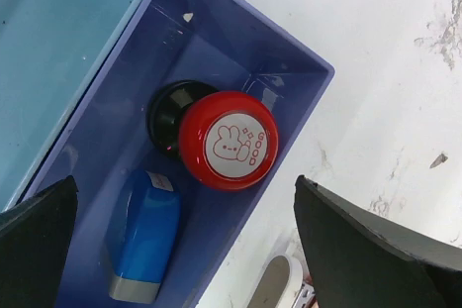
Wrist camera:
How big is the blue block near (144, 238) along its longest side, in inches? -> 2.2 in
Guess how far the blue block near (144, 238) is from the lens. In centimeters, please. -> 16.3 cm
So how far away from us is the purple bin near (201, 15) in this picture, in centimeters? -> 17.2 cm
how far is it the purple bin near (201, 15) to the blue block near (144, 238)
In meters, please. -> 0.100 m
